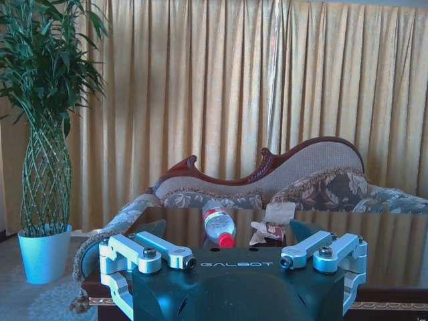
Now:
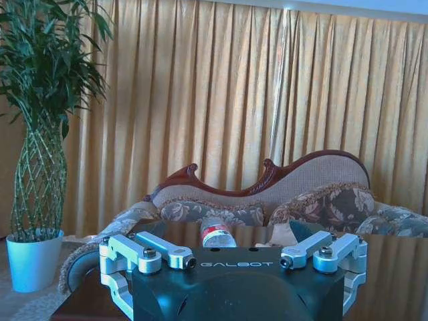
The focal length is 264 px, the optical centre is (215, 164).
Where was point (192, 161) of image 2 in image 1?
[192, 153]
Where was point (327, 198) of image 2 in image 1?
[322, 183]
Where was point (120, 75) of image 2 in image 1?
[117, 71]
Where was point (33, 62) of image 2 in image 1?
[33, 63]
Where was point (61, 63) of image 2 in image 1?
[60, 63]
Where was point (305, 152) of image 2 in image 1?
[301, 139]
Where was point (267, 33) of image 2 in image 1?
[260, 24]
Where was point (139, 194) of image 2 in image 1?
[141, 187]
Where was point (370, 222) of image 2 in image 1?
[364, 204]
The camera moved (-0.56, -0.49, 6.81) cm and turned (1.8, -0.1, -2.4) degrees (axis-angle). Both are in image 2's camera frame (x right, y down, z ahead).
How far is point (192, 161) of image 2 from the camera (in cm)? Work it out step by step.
Same point in image 1: (192, 153)
Lens distortion: small
Without the rotation = (192, 153) rotated by (-1.8, 0.1, 2.4) degrees = (193, 160)
Disparity in x = 193 − 192 = 1 px, too small to triangulate
Depth by eye ≈ 247.3 cm
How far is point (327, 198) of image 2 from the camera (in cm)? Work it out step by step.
Same point in image 1: (322, 183)
Lens distortion: small
Without the rotation = (322, 183) rotated by (-1.8, 0.1, 2.4) degrees = (322, 196)
Disparity in x = 322 − 327 = -5 px, too small to triangulate
Depth by eye ≈ 172.4 cm
